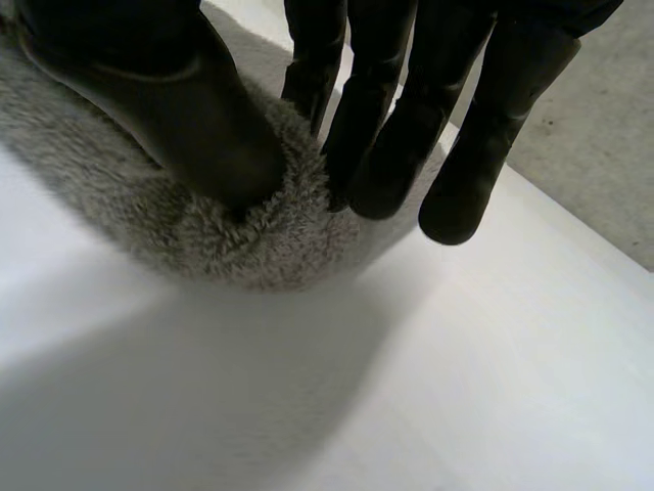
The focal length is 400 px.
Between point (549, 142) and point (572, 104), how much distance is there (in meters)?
0.054

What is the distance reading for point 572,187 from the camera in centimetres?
55.5

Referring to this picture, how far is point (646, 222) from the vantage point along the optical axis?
51.9cm

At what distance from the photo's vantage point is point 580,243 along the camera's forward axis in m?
0.502

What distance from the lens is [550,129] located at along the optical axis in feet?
1.814

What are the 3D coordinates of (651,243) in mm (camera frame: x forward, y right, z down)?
(521, 429, 2)

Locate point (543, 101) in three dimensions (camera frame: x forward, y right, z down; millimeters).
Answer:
(549, 302, -193)

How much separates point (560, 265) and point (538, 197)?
0.139 meters

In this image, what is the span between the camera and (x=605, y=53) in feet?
1.645

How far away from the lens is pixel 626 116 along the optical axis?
0.504 m

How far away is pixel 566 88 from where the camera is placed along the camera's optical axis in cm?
53.2

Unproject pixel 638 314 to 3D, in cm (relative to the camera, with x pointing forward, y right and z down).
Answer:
(44.1, 34.8, 8.0)

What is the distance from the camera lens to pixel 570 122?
0.538 m

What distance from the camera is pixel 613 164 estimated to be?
0.523 m
